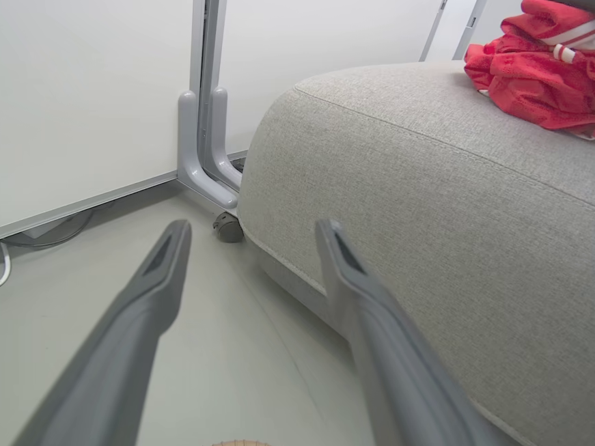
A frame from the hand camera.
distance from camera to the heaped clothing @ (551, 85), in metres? 0.307 m
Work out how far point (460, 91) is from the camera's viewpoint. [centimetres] 37.6 cm
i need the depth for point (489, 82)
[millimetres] 372 mm
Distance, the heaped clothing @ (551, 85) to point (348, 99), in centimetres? 18.3 cm
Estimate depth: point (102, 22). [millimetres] 411 mm
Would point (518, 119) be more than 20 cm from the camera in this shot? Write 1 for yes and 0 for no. 1
